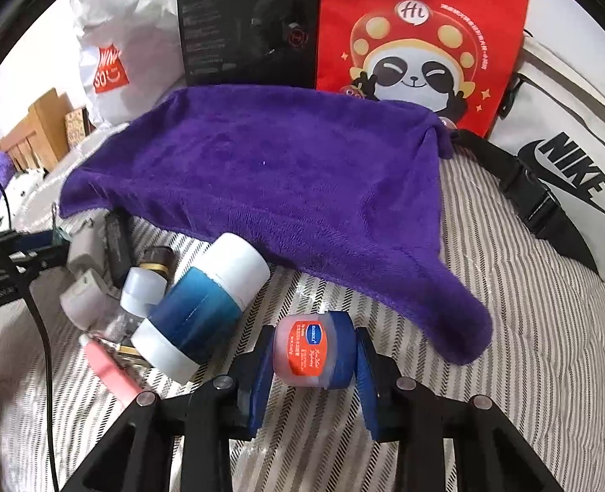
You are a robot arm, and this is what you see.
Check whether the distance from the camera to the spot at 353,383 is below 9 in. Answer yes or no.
Yes.
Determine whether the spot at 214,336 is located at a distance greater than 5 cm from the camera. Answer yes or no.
Yes.
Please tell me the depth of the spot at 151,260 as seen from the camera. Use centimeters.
Roughly 14.8 cm.
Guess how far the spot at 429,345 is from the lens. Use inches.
Roughly 4.8 in.
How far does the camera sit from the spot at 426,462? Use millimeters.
Roughly 38 mm.
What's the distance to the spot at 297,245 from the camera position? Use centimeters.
Roughly 12.7 cm.
